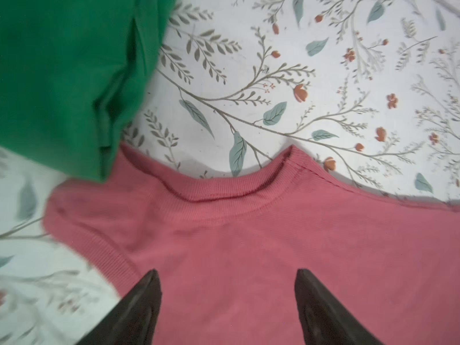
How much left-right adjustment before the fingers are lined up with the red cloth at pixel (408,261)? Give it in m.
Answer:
Estimate: 0.206 metres to the right.
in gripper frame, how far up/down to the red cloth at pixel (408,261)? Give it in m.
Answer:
It's 0.098 metres down in the gripper's frame.
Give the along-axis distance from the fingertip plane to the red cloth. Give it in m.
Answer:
Estimated 0.089 metres.
